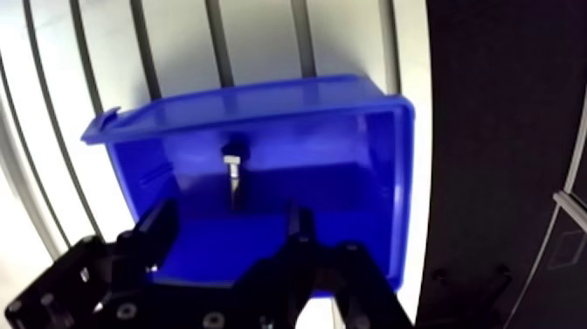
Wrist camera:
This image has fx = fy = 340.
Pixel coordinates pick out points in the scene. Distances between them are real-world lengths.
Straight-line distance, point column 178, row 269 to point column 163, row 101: 104 millimeters.
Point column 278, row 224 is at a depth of 223 millimeters.
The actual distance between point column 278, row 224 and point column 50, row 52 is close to 213 millimeters.
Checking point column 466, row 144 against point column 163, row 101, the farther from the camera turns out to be point column 466, row 144.
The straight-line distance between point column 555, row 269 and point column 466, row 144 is 1121 millimeters.
